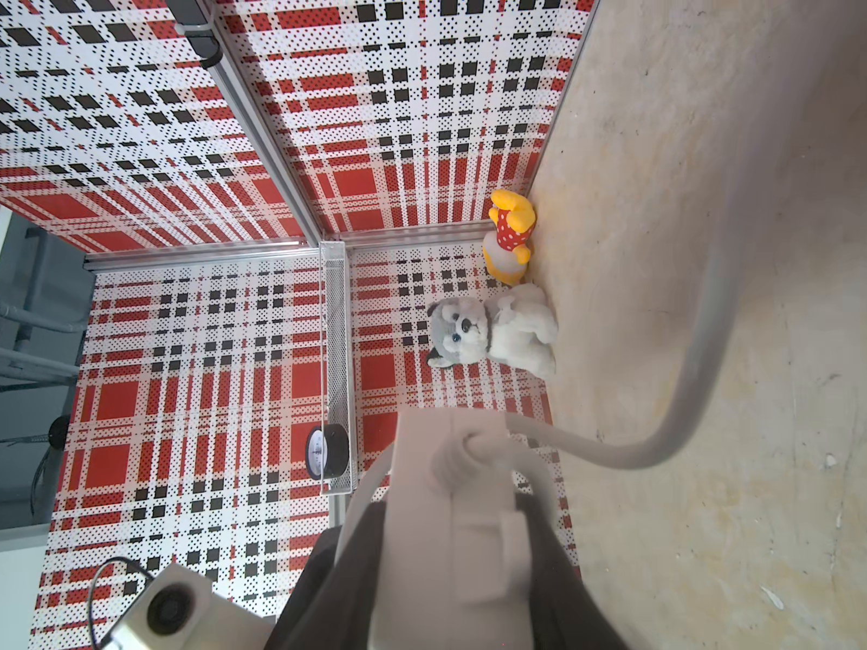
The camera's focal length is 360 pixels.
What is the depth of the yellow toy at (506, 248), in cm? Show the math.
Real span ≈ 16.7 cm
Edges: (501, 281), (516, 194)
Span in pixels = √((516 − 501)² + (281 − 194)²) = 88 px
Depth = focal length × real span / span in pixels = 360 × 16.7 / 88 = 68.3 cm
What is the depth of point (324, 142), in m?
0.608
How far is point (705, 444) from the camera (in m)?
0.315
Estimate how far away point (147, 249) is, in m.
0.806
